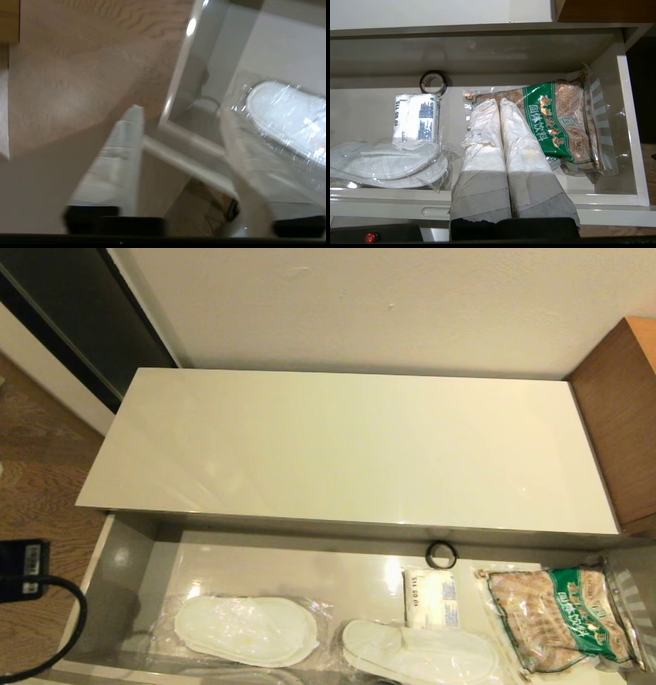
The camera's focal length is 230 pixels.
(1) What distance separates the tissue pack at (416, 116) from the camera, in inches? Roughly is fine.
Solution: Estimated at 18 inches.
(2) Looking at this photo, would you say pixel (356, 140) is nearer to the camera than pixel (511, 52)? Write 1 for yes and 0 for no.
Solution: 0
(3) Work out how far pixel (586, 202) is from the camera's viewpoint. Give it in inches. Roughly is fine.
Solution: It's 14 inches away.
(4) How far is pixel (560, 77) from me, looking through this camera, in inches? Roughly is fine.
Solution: Looks like 21 inches.
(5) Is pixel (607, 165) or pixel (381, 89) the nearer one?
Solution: Pixel (607, 165), I think.
